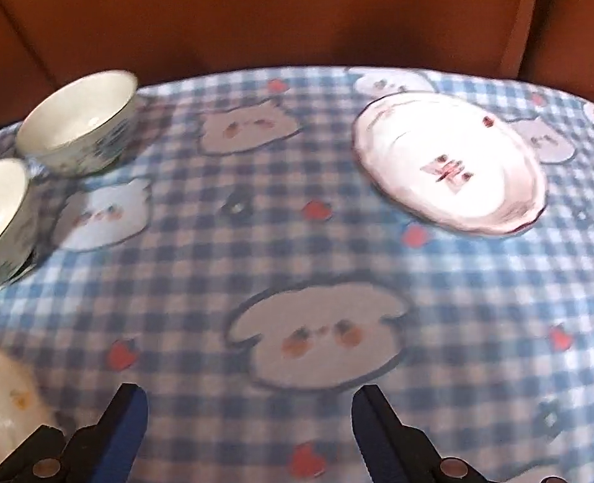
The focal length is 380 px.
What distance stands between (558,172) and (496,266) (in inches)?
7.00

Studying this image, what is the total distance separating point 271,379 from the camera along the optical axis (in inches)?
8.88

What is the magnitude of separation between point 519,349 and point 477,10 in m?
0.368

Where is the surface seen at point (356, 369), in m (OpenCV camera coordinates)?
(0.039, 0.079, 0.229)

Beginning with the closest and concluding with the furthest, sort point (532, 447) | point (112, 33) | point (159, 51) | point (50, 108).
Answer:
point (532, 447), point (50, 108), point (112, 33), point (159, 51)

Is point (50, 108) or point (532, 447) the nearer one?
point (532, 447)

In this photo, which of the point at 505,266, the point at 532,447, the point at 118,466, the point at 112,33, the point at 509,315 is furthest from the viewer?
the point at 112,33

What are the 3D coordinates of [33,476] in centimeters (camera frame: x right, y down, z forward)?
(-5.5, 4.9, 5.5)

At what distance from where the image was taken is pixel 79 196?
1.069ft

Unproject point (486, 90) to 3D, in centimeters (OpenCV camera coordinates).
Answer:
(23.9, -19.3, 41.0)

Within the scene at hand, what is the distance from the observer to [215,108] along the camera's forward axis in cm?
39.5

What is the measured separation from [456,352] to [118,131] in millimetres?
317

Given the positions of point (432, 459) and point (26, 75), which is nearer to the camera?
point (432, 459)

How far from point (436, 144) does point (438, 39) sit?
168 millimetres

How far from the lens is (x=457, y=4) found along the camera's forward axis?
0.351m

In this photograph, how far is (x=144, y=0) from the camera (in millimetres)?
335

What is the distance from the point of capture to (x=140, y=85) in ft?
1.416

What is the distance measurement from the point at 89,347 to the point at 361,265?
0.677 feet

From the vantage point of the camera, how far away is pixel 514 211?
0.274 m

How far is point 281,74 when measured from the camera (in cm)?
42.0

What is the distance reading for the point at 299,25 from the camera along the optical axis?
390 millimetres

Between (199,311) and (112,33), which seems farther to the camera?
(112,33)

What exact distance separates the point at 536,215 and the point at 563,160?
0.171m
